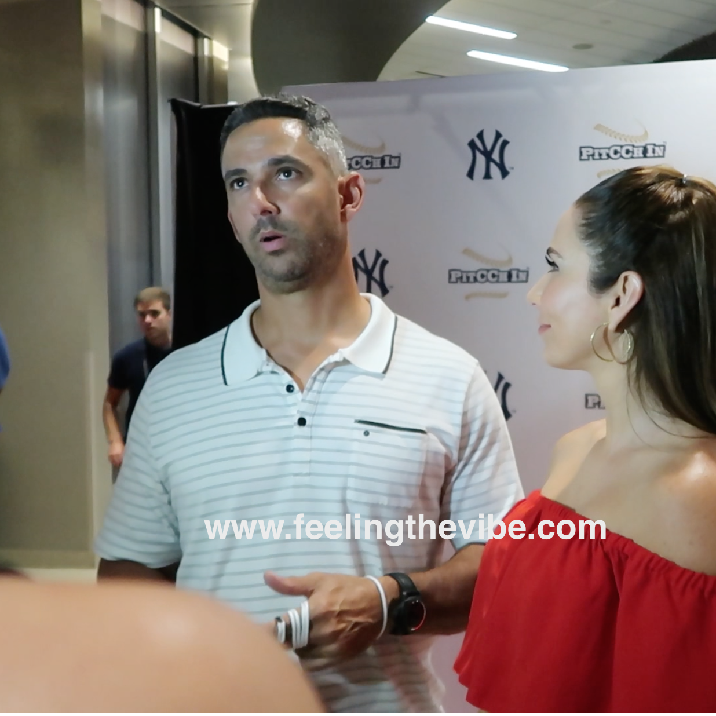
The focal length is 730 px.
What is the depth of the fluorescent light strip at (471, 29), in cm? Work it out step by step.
Edge pixels: (426, 18), (516, 37)
Physical size: about 33.0 cm
Size in pixels = sqrt((516 - 426)^2 + (37 - 18)^2) = 92 px
Depth = focal length * physical size / size in pixels = 730 * 33.0 / 92 = 261.8 cm
